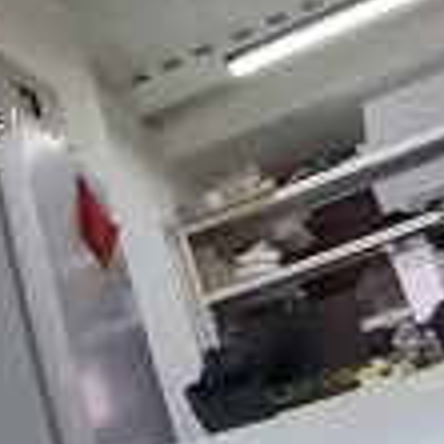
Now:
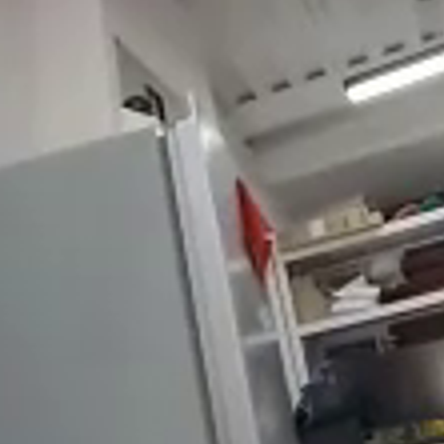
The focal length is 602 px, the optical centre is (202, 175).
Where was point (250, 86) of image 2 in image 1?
[141, 67]
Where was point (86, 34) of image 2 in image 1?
out of view
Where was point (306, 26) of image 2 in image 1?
[186, 5]
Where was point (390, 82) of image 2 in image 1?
[269, 54]
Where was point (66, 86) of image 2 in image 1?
out of view
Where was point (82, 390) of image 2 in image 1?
out of view
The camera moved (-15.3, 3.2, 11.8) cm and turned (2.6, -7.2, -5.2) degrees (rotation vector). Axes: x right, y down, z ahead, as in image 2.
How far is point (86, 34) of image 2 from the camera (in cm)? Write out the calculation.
In image 1: out of view, so can't triangulate
Estimated depth ≈ 167.9 cm
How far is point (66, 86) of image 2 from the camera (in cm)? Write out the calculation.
In image 1: out of view, so can't triangulate
Estimated depth ≈ 164.4 cm
